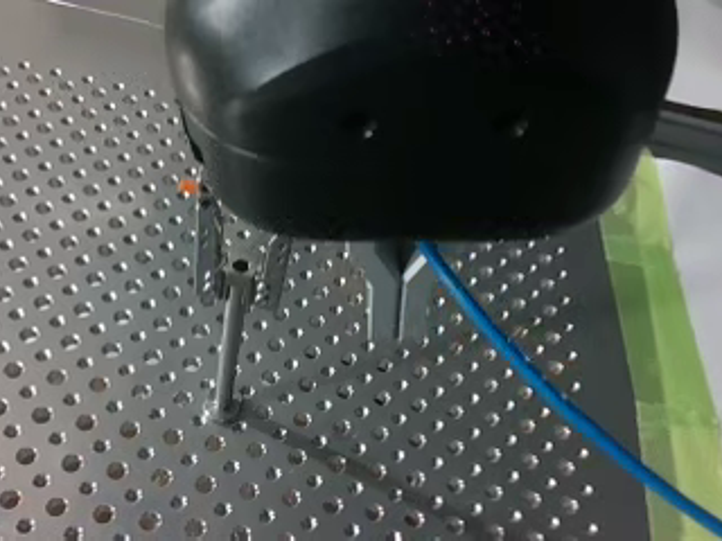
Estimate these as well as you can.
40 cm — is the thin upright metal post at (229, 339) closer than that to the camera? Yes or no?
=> yes
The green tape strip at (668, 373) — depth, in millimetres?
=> Looks like 410 mm.
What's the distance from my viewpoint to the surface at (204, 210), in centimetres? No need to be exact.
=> Roughly 21 cm.
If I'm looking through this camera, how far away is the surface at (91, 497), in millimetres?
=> About 299 mm.
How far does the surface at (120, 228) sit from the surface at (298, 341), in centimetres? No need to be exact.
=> Roughly 12 cm in a straight line.
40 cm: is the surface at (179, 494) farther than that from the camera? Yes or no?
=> no
